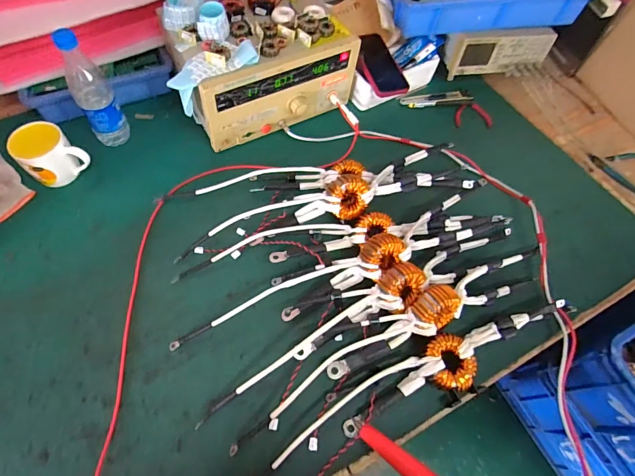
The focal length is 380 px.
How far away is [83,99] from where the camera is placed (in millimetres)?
648

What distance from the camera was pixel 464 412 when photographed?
1.297 m

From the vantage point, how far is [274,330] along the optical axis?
0.613m

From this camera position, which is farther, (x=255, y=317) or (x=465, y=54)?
(x=465, y=54)

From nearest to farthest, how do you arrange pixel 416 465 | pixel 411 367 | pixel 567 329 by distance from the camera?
1. pixel 416 465
2. pixel 411 367
3. pixel 567 329

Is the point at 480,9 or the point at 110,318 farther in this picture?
the point at 480,9

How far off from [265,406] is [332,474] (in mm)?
124

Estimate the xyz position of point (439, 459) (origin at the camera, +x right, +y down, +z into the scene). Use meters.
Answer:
(0.374, 0.680, 1.250)

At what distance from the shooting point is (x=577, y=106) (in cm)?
92.0

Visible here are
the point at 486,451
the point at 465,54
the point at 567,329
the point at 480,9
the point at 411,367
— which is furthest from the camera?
the point at 486,451

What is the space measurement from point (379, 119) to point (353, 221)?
30.5 cm

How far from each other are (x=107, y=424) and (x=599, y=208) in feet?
3.112

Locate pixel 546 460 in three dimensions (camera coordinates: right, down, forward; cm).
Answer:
(69.6, 67.3, 125.3)

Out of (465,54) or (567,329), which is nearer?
(567,329)

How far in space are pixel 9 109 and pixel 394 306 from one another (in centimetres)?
89.4

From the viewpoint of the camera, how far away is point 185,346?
22.91 inches

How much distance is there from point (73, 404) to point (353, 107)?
751 millimetres

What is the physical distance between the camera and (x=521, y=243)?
28.02 inches

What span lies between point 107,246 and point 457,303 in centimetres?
57.8

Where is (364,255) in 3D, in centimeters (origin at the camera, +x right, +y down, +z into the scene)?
(7.3, 2.5, 61.3)

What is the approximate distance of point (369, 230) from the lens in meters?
0.655

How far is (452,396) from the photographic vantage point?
58.1 centimetres

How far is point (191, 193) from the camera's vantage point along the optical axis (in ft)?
2.277
